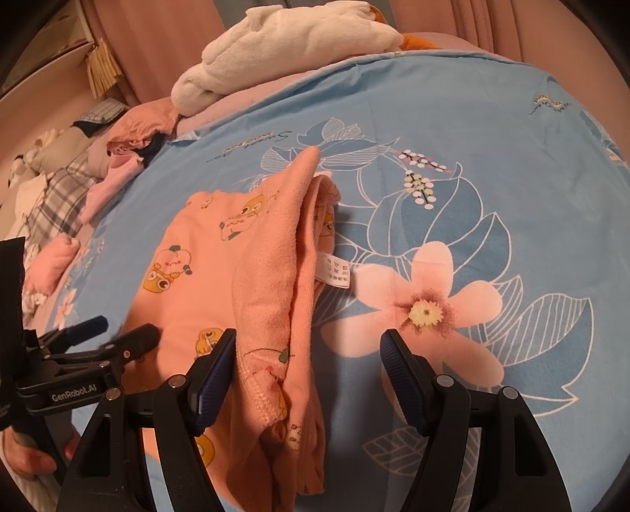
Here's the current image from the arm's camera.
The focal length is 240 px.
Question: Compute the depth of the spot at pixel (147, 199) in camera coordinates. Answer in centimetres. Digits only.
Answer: 40.5

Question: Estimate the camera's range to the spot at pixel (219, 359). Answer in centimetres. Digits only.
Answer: 8.8

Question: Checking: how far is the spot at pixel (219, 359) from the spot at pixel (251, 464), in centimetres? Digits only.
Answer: 4.8

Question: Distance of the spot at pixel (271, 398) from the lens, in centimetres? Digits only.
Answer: 8.5

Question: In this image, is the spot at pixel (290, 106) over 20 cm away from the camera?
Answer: Yes.

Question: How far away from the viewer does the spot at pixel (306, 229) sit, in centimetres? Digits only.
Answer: 12.1

